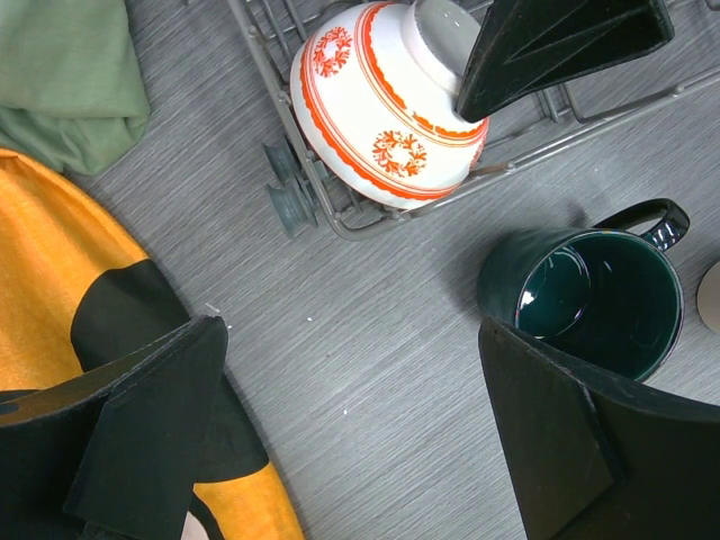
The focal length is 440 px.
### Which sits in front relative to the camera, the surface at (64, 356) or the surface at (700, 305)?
the surface at (64, 356)

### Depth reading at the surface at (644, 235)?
23.2 cm

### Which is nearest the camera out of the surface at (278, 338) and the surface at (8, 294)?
the surface at (8, 294)

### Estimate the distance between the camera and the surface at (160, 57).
28.0 cm

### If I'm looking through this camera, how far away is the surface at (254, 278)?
30.2 cm

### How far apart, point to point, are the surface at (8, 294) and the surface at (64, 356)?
4.2 cm

